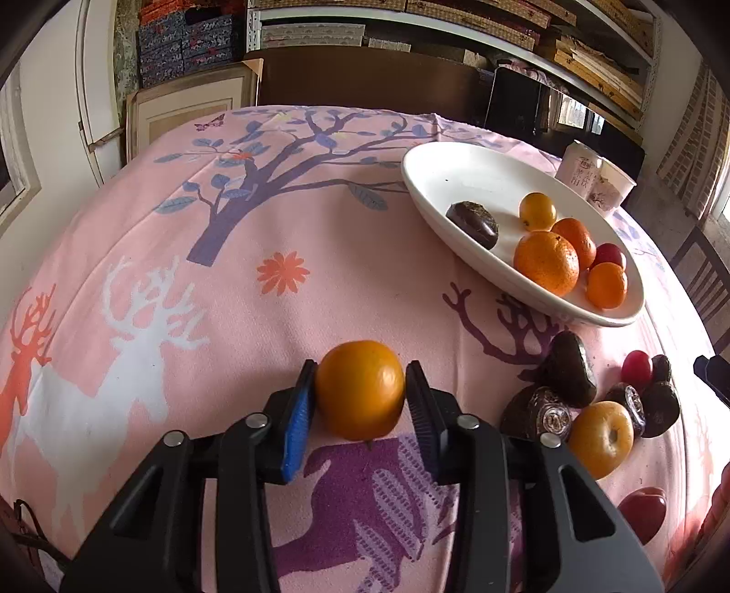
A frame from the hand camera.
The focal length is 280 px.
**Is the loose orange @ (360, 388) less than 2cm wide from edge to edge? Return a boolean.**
False

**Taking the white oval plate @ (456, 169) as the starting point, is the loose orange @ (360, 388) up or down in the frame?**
Down.

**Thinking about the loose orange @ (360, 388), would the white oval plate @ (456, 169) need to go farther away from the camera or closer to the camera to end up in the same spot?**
Closer.

